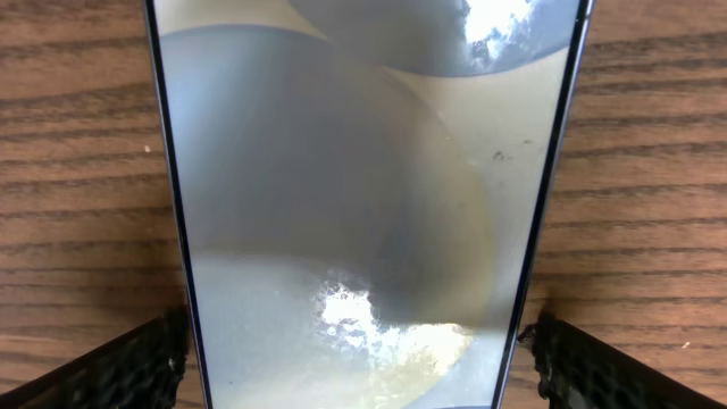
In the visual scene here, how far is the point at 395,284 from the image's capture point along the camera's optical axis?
0.274 ft

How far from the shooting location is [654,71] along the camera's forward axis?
0.071m

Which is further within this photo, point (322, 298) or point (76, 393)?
point (322, 298)

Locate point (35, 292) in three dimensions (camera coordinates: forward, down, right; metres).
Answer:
(0.093, 0.022, -0.083)

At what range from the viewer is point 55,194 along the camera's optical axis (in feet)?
0.272

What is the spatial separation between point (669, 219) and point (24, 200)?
0.482 ft

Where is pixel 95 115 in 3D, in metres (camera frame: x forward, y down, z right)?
(0.076, -0.019, -0.056)

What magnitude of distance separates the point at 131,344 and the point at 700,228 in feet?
0.418

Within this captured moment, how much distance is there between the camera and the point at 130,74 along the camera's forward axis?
73 mm

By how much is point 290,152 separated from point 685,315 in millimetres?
104

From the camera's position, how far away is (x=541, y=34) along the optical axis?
6.5 cm

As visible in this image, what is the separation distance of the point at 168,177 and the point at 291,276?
0.113ft

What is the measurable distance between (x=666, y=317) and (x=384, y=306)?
0.072m

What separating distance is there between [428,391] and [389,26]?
8.6 centimetres

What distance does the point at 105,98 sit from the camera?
0.075 m

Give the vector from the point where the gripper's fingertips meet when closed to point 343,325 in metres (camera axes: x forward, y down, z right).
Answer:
(-0.008, -0.005, -0.004)

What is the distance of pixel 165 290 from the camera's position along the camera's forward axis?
9.2 centimetres

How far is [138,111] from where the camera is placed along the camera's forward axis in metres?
0.076

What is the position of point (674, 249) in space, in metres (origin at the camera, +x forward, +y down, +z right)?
(0.085, 0.010, 0.072)

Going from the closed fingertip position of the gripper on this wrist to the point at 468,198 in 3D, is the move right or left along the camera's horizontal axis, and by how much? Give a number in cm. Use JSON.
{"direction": "right", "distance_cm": 2.3}

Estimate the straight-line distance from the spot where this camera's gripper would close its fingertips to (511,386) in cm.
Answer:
4.5

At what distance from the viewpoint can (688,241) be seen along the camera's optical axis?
84mm
